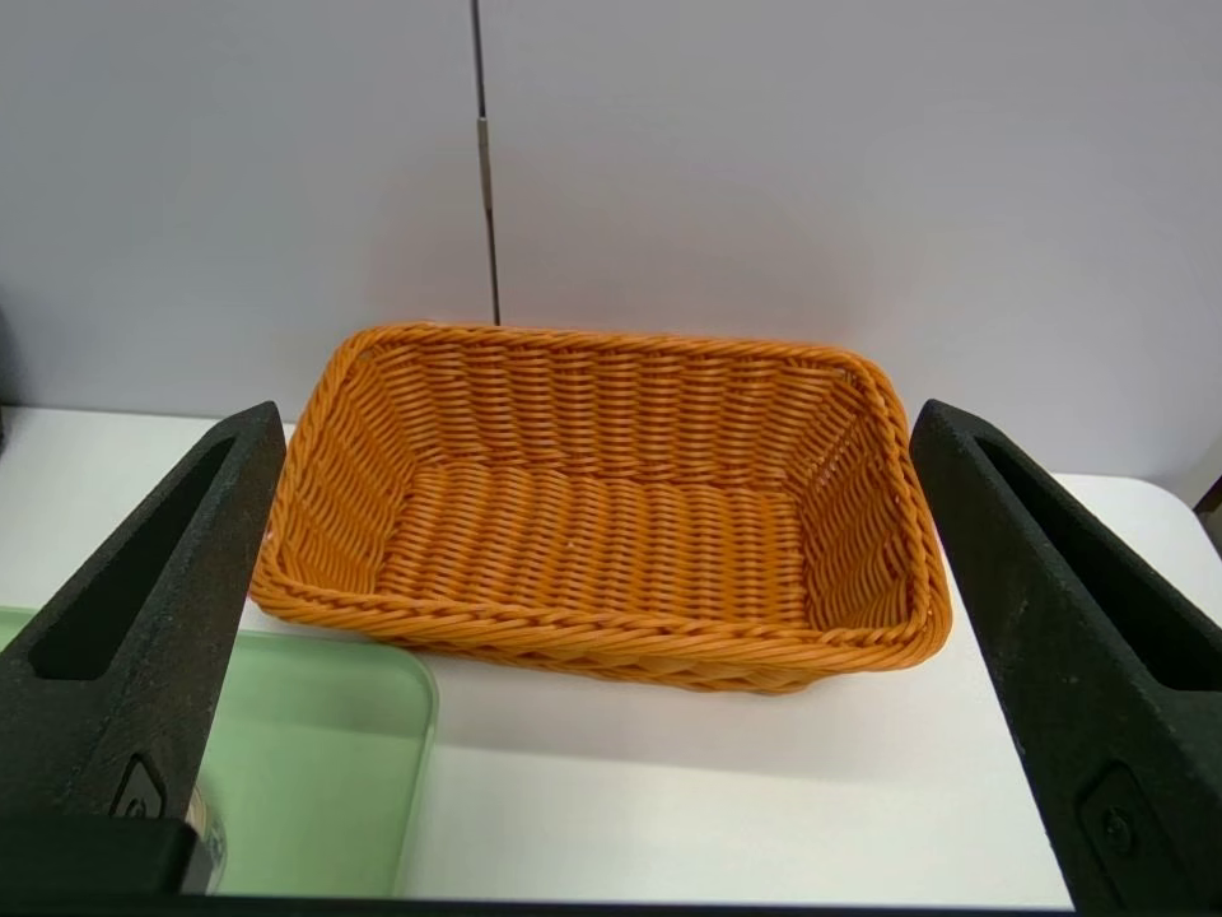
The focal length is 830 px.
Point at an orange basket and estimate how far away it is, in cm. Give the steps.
Pixel: (593, 504)
Edge pixels: (597, 675), (615, 334)
Apparent size = sqrt((615 - 597)**2 + (675 - 334)**2) = 341 px
Actual size ~ 18.2 cm
Distance = focal length * actual size / apparent size = 830 * 18.2 / 341 = 44.3 cm
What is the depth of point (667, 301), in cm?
44.7
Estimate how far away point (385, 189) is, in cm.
42.0
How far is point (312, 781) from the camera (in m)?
0.377
